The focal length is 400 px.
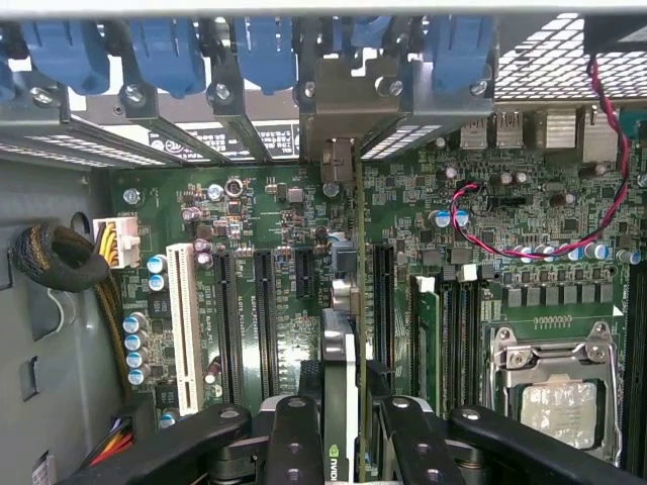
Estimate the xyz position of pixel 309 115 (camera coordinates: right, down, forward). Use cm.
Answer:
(-0.3, -3.2, 9.6)

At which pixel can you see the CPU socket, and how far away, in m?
(556, 400), 0.216 m

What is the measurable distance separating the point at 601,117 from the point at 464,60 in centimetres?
13.7

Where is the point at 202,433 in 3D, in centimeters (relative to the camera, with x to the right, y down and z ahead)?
(-2.7, 4.2, 8.9)

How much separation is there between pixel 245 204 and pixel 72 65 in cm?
12.5

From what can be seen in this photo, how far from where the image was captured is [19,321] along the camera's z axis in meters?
0.14

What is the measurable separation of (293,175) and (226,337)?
91 mm

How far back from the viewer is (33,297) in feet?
0.49

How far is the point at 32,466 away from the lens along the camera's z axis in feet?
0.48

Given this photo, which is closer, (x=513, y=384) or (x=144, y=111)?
(x=144, y=111)

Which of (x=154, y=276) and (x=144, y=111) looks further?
(x=154, y=276)

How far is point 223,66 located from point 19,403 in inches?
5.50

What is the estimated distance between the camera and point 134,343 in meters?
0.20

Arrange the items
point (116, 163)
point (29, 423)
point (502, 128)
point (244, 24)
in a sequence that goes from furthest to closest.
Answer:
point (502, 128) > point (116, 163) > point (29, 423) > point (244, 24)

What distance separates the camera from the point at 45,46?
0.08 meters

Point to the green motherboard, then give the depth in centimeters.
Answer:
[274, 222], 20.5 centimeters

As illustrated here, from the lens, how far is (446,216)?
20.0 centimetres

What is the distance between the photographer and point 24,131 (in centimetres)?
9.8

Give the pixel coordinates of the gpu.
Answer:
(343,333)

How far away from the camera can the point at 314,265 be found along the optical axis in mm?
208
